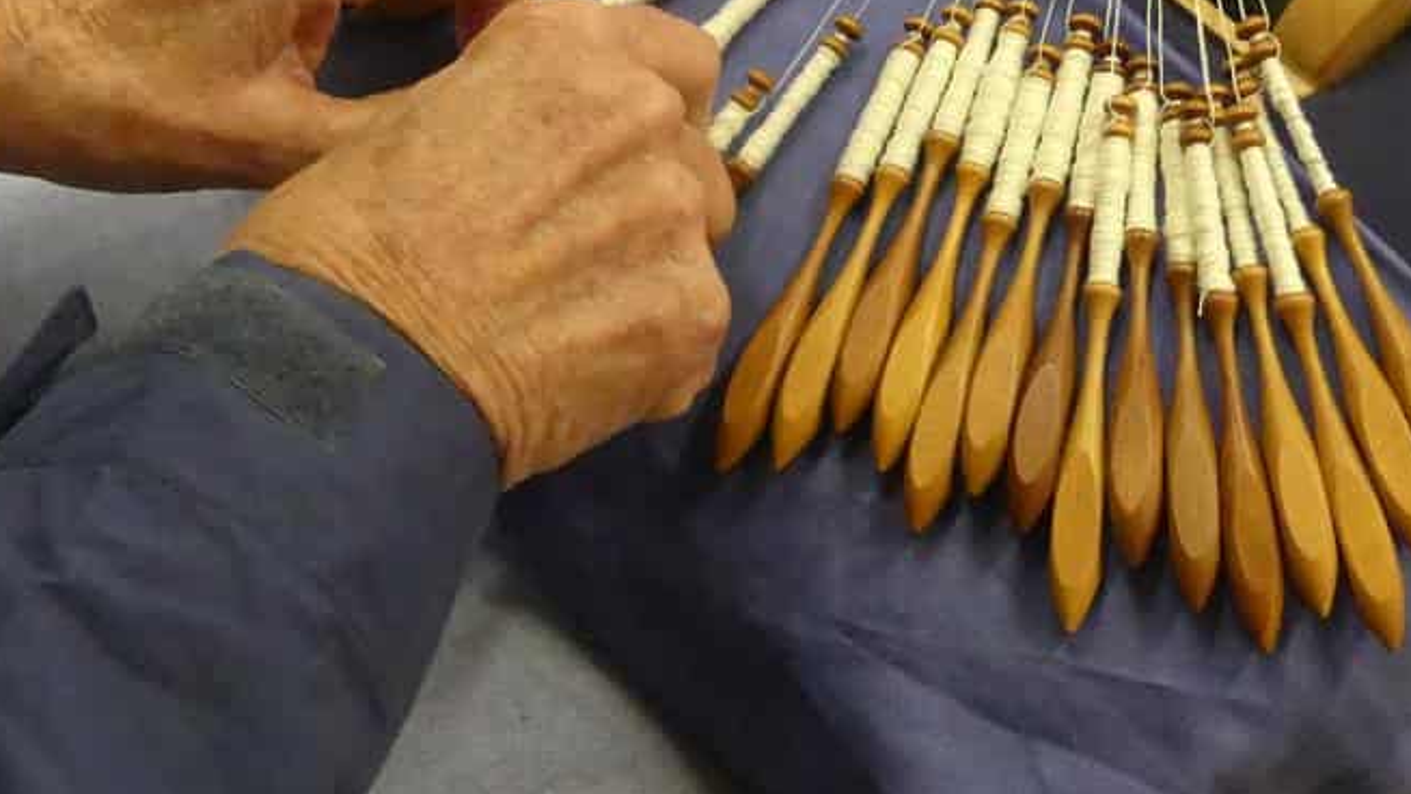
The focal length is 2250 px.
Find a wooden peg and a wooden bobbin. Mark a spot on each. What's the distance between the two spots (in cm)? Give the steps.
Wooden peg: at (1090, 430), depth ~ 43.8 cm
Wooden bobbin: at (842, 294), depth ~ 46.4 cm
Offset in the image plane ~ 5.3 cm
Depth offset = 46.4 - 43.8 = 2.6 cm
Total distance = sqrt(offset in the image plane**2 + depth offset**2) = sqrt(5.3**2 + 2.6**2) = 5.9 cm
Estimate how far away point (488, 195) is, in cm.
43.1
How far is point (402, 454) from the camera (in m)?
0.398
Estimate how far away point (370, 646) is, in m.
0.390
